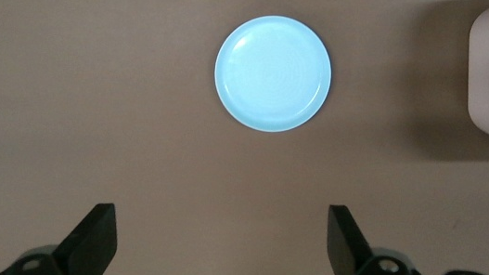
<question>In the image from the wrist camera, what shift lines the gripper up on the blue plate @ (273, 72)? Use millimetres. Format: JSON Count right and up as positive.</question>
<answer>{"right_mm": 57, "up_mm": 53}</answer>
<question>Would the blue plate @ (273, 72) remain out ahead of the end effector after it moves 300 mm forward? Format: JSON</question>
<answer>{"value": true}</answer>
